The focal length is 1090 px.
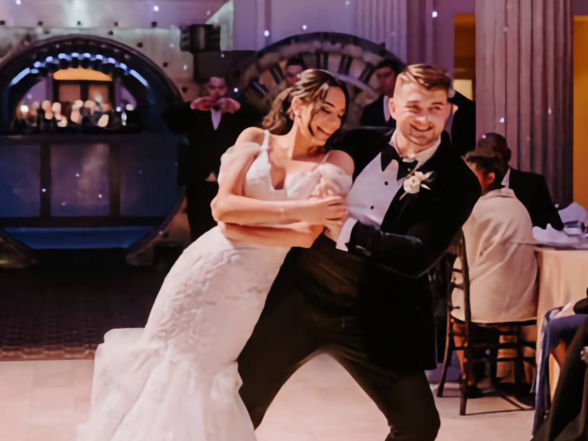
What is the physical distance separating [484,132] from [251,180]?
3.69 m

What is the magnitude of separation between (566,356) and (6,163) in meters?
8.06

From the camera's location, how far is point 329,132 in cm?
269

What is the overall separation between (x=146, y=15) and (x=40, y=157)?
2.31 metres

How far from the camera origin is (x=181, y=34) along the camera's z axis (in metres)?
9.59

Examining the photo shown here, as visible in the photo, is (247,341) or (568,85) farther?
(568,85)

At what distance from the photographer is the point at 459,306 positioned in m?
4.90

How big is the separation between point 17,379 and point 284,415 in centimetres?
144

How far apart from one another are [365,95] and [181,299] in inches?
250

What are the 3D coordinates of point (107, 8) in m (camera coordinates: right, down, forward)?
(-1.63, -1.84, 9.54)

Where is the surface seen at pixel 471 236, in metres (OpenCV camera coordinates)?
(0.76, 0.07, 4.70)

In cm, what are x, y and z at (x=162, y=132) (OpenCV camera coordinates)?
(-132, -88, 1098)

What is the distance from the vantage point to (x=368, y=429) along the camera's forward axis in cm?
438

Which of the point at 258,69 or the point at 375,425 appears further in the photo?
the point at 258,69

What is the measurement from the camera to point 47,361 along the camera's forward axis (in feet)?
18.7

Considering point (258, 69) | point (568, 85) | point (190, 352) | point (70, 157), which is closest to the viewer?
point (190, 352)

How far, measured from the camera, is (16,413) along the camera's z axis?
457 centimetres

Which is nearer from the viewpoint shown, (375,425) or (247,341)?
(247,341)

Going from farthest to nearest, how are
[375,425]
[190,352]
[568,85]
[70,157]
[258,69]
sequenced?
[70,157] → [258,69] → [568,85] → [375,425] → [190,352]

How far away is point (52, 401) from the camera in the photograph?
4804 mm

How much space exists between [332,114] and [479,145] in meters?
2.93

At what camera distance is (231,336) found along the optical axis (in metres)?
2.68

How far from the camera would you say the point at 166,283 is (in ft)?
9.09
